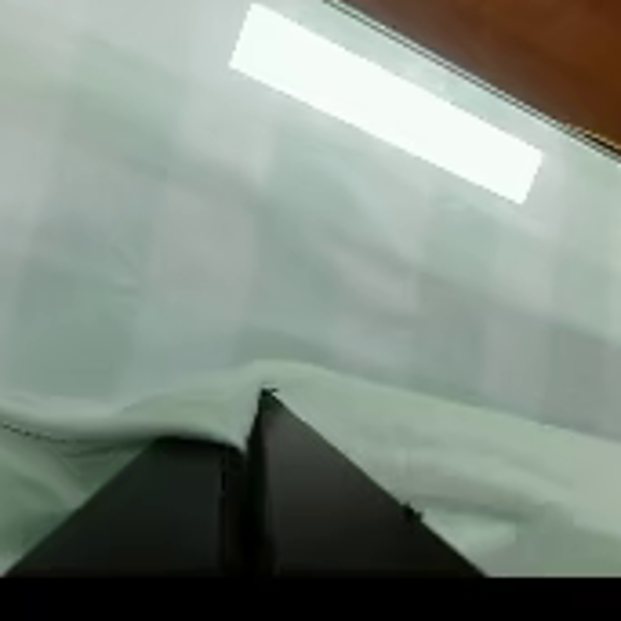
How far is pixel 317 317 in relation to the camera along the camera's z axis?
321 mm

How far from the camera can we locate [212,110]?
0.305 metres

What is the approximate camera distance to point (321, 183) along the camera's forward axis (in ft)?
1.078

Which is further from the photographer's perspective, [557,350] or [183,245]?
[557,350]

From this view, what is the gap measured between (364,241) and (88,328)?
11.7 cm

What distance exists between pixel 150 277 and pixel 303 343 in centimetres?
6.3

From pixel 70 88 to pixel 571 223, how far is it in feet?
0.788

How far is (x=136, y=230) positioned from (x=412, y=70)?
14.7 cm

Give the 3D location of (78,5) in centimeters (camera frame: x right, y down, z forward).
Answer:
(-7.6, -10.1, 28.1)

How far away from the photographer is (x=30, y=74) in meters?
0.268

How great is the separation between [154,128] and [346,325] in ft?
0.331

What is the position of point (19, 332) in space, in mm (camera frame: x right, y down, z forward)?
(-87, 7, 257)

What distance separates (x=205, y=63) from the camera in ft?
1.004

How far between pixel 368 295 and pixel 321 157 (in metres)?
0.055

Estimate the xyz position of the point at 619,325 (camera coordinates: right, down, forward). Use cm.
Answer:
(14.4, 0.7, 41.9)

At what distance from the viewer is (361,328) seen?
0.331m

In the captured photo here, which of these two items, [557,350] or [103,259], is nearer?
[103,259]

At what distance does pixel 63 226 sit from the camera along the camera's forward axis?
26.9 cm

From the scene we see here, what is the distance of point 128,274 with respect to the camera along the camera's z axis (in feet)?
0.919

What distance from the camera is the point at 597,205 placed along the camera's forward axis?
1.383 feet
